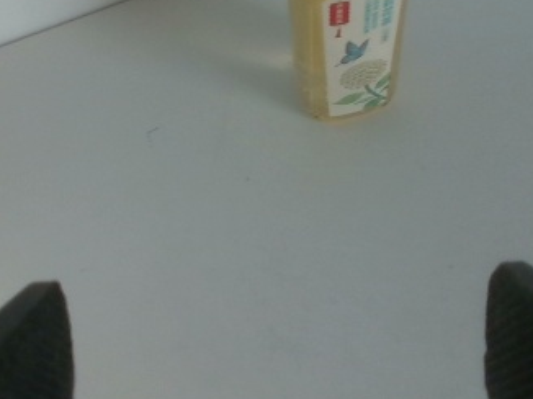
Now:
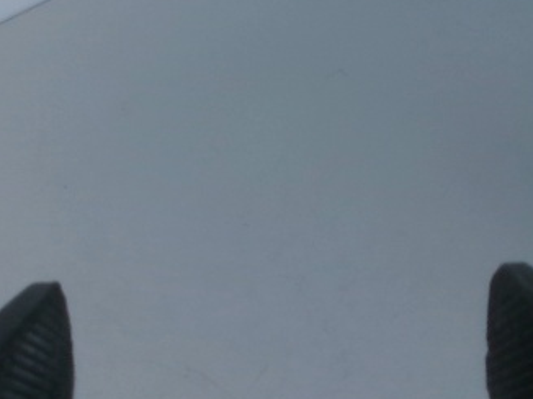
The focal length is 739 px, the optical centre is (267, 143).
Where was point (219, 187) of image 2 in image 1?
[429, 202]
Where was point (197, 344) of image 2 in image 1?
[390, 388]
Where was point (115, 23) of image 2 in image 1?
out of view
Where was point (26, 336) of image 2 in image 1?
on the gripper
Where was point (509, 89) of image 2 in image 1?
out of view
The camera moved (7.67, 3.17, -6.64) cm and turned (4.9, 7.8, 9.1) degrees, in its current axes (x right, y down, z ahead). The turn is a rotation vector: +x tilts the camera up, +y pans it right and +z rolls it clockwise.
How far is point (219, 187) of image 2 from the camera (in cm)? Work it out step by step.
Same point in image 1: (429, 202)
Lens distortion: small
Corrected for the turn = (429, 202) rotated by (-4.9, -7.8, -9.1) degrees = (339, 246)
Shift in x = 339 - 219 = 120 px
Pixels from centre = 339 - 267 = 72 px
Depth = (focal length * move right - pixels from centre * move ahead) / shift = (739 * 7.67 - 72 * (-6.64)) / 120 = (5668.13 - (-478.08)) / 120 = 6146.21 / 120 = 51.2 cm
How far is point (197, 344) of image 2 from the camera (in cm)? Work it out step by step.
Same point in image 1: (390, 388)
Lens distortion: small
Corrected for the turn = (390, 388) rotated by (-4.9, -7.8, -9.1) degrees = (333, 440)
Shift in x = 333 - 197 = 136 px
Pixels from centre = 333 - 267 = 66 px
Depth = (focal length * move right - pixels from centre * move ahead) / shift = (739 * 7.67 - 66 * (-6.64)) / 136 = (5668.13 - (-438.24)) / 136 = 6106.37 / 136 = 44.9 cm
